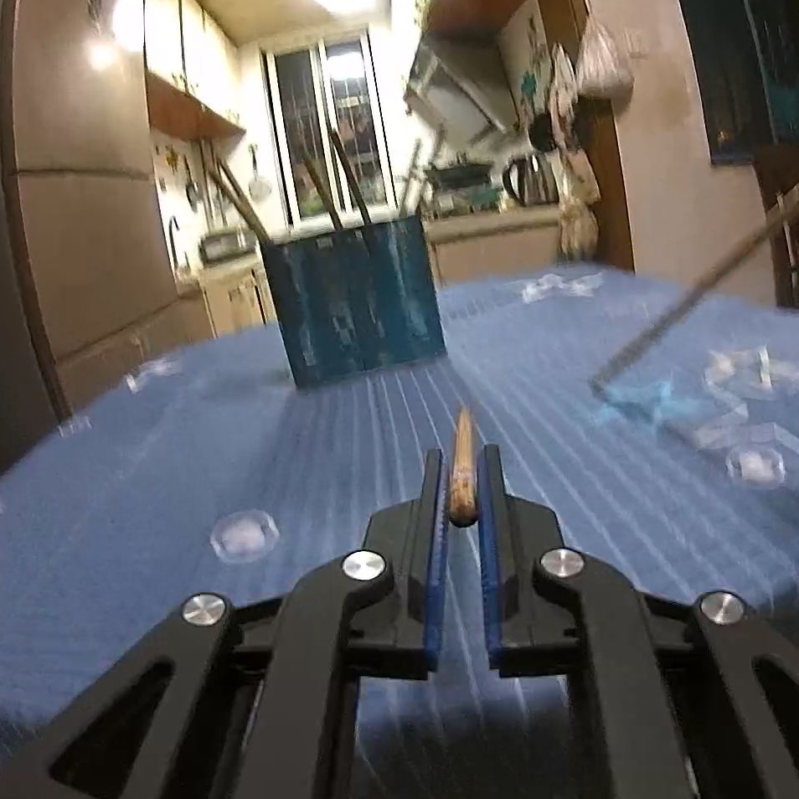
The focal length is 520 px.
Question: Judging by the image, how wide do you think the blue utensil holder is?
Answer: 0.146 m

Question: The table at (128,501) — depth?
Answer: 0.280 m or so.

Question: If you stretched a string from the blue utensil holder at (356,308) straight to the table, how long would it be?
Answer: Approximately 0.248 m.

